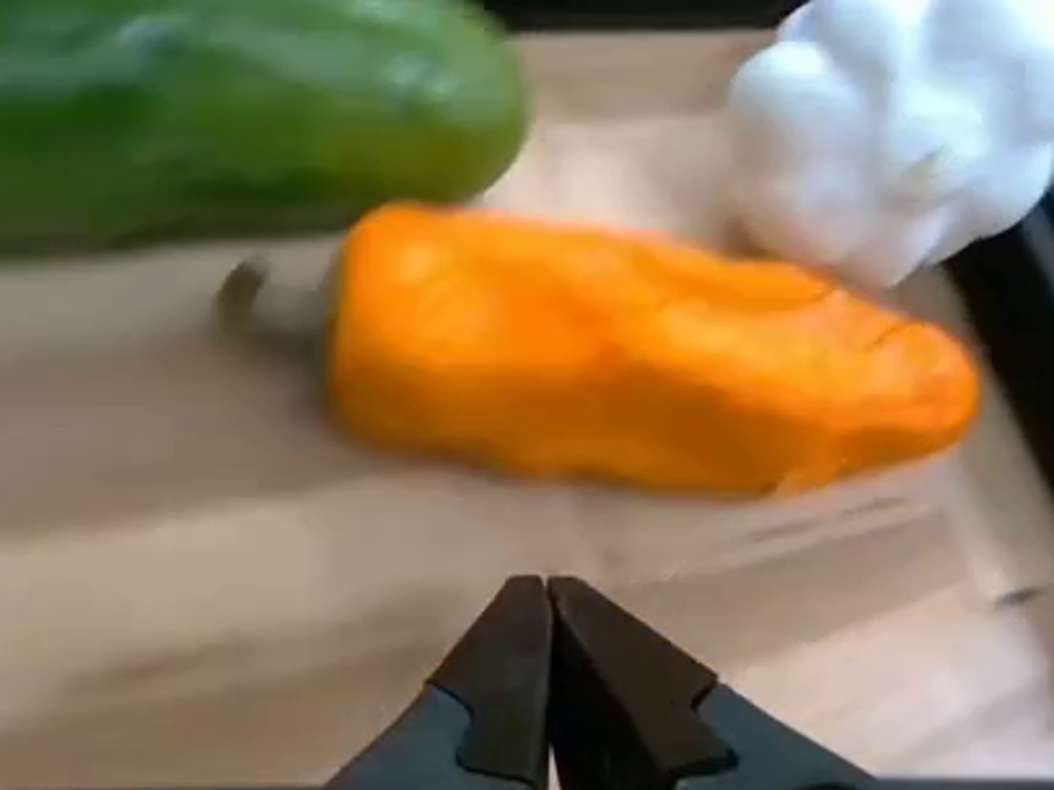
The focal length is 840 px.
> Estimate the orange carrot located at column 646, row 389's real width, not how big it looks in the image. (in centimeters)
4.0
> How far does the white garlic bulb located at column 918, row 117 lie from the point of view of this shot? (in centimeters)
14.3
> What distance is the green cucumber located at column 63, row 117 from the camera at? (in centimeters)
11.9
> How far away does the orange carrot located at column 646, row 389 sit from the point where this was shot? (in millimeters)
128
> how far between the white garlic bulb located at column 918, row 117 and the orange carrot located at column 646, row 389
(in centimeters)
7.0
